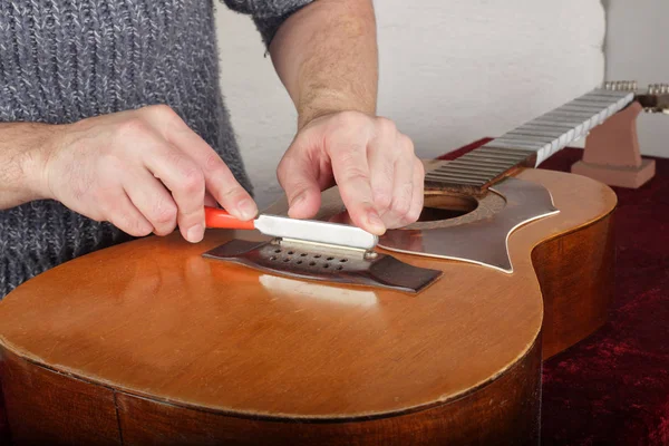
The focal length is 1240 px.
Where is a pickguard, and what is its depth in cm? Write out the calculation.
Position in the image: (478, 231)
Edges: (380, 246), (552, 202)
Apparent size = √((552 − 380)² + (246 − 202)²) = 178 px
Real size ≈ 14.7 cm
Depth = focal length × real size ÷ apparent size = 1240 × 14.7 ÷ 178 = 102.4 cm
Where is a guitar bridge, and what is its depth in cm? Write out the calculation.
Position in the image: (326, 263)
Edges: (205, 252), (437, 277)
Apparent size = √((437 − 205)² + (277 − 252)²) = 233 px
Real size ≈ 18.0 cm
Depth = focal length × real size ÷ apparent size = 1240 × 18.0 ÷ 233 = 95.8 cm
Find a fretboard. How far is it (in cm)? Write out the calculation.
Position in the image: (530, 142)
Edges: (427, 186), (632, 93)
Apparent size = √((632 − 427)² + (186 − 93)²) = 225 px
Real size ≈ 23.0 cm
Depth = focal length × real size ÷ apparent size = 1240 × 23.0 ÷ 225 = 126.8 cm
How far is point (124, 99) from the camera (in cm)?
112.1
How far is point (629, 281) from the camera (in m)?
1.189
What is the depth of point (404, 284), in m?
0.921
